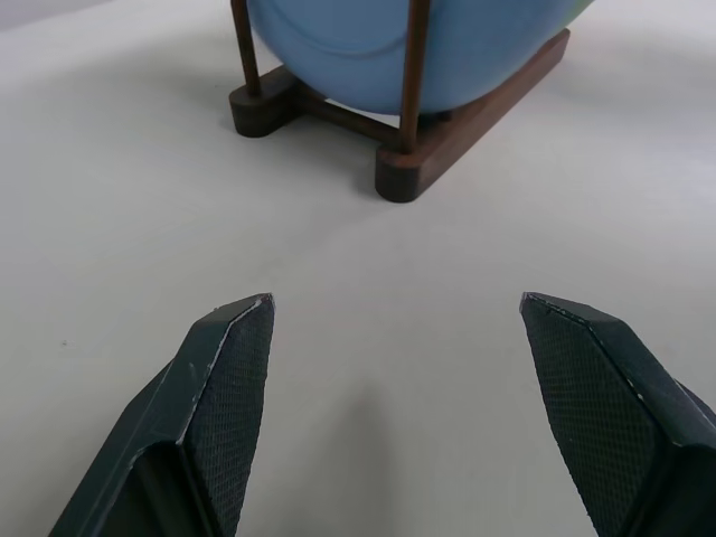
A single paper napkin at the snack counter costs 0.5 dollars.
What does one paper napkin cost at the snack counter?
One paper napkin costs 0.5 dollars.
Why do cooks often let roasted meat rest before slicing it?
Resting helps the meat keep more of its juices when it is cut.
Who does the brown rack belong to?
Can't tell from the photo.
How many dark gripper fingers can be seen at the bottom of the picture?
There are two gripper fingers.
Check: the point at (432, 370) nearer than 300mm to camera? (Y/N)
Y
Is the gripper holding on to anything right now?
No, nothing.
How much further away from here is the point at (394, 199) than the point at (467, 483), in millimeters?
83mm
